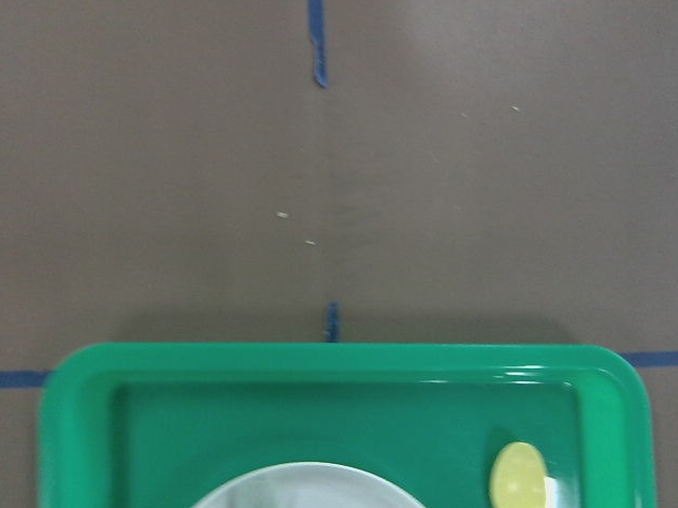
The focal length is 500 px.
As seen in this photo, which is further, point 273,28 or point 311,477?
point 273,28

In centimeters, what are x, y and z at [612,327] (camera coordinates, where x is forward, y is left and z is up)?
(32.3, -17.8, -4.7)

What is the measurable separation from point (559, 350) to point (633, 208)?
0.407 ft

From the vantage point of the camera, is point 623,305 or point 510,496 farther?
point 623,305

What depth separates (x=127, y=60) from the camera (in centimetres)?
31.1

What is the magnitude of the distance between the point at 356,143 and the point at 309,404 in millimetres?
164

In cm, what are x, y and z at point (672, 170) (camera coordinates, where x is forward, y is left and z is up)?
(33.9, -22.6, 5.7)

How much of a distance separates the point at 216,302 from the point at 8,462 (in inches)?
6.02

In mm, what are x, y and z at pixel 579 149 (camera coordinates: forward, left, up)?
(334, -161, 70)

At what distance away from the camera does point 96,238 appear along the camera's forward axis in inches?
11.83

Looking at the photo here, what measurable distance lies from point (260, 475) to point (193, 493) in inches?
1.63

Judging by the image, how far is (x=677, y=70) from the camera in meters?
0.346

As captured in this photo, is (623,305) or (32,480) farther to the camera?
(623,305)

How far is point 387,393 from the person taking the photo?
299 millimetres

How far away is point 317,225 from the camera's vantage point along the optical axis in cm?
31.2

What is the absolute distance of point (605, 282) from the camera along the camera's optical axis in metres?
0.326

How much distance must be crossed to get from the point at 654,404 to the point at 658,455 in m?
0.032

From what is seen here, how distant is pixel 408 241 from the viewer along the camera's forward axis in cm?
31.7

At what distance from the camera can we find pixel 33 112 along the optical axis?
303mm

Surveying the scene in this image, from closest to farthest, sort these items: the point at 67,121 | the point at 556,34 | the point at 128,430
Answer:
the point at 128,430 → the point at 67,121 → the point at 556,34

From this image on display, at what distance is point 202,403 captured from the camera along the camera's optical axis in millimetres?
287

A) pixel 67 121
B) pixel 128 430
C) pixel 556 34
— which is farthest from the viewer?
pixel 556 34

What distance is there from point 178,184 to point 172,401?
0.129 metres
